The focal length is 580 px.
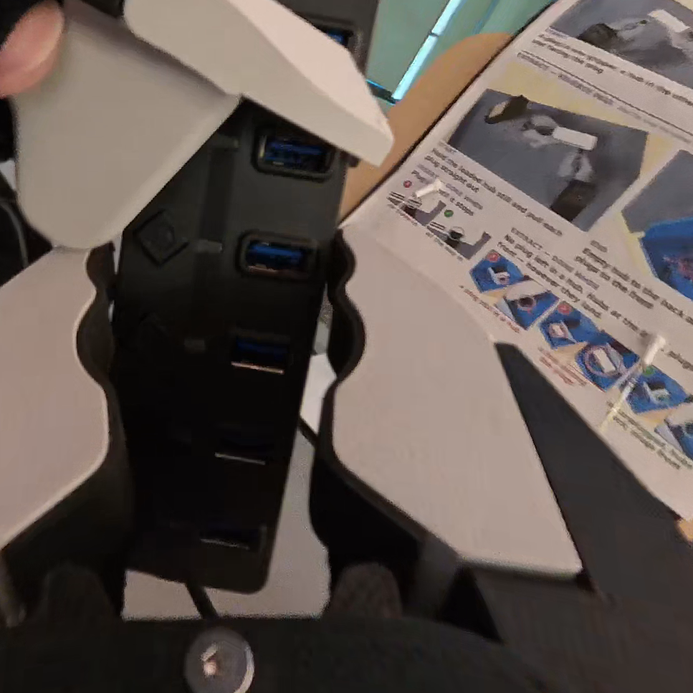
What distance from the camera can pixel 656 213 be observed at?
42.2cm

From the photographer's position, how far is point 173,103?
0.299 ft

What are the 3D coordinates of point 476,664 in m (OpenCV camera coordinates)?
(0.009, 0.027, 0.059)

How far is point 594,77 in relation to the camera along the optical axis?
0.44 meters

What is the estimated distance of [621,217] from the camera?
42.7 centimetres

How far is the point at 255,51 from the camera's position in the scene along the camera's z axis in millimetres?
87

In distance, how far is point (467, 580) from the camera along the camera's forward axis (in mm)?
70

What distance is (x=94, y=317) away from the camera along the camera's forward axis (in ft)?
0.30

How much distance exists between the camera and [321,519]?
8.3 centimetres

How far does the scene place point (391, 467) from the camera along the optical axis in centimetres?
7.8
